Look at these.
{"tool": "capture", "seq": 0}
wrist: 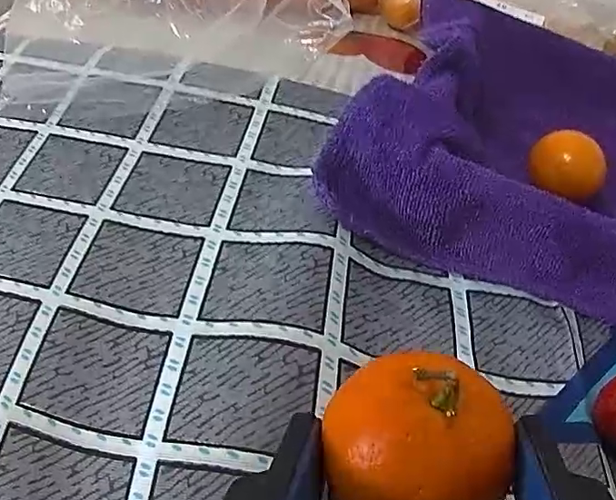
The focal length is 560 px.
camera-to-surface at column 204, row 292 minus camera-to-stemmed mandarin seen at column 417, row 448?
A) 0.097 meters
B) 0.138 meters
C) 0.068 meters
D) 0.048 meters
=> C)
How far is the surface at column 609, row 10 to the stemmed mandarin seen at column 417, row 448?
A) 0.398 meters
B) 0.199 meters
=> A)
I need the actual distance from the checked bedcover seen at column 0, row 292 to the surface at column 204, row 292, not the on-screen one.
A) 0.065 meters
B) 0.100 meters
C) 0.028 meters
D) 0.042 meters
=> A)
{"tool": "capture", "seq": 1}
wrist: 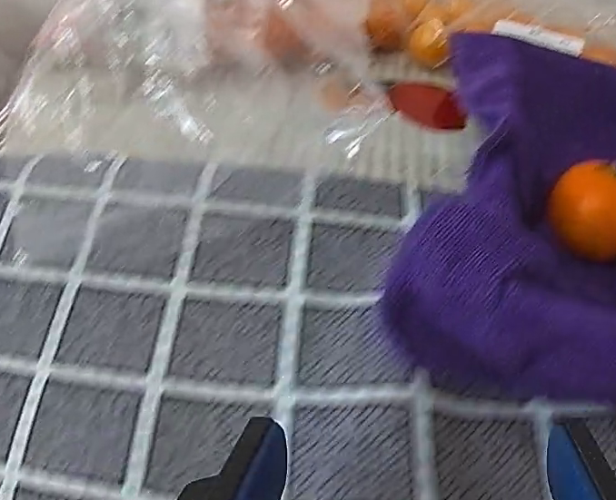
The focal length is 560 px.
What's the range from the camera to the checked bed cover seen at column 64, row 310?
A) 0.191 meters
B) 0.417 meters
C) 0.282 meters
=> A)
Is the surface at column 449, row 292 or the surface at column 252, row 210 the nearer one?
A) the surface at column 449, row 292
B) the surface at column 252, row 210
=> A)
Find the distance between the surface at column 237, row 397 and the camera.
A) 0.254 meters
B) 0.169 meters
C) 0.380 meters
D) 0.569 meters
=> B)
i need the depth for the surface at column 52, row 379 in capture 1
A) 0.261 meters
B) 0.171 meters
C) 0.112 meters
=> B)
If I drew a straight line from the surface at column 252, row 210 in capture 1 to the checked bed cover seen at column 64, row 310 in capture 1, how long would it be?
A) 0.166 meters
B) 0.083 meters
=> B)
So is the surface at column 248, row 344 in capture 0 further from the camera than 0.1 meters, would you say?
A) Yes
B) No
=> A)
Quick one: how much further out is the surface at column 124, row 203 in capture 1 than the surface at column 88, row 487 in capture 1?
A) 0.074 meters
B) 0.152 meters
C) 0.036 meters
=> A)
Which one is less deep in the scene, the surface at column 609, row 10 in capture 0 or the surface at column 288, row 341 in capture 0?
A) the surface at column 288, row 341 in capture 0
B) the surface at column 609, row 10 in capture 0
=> A)
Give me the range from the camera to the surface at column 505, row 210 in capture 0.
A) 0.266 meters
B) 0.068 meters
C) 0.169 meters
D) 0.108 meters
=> C)
